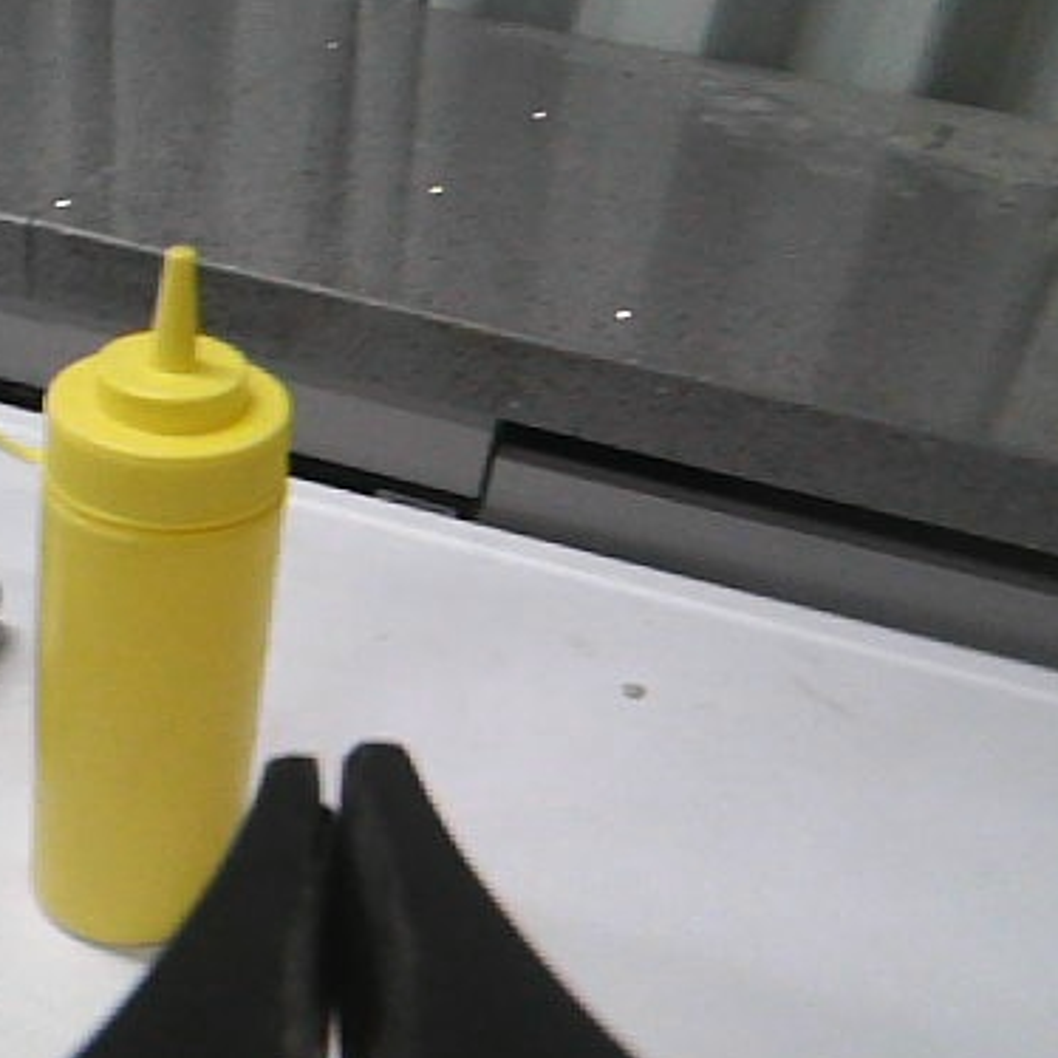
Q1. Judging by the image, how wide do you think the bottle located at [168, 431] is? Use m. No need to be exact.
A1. approximately 0.06 m

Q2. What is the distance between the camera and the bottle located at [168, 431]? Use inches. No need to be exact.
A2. approximately 13 in

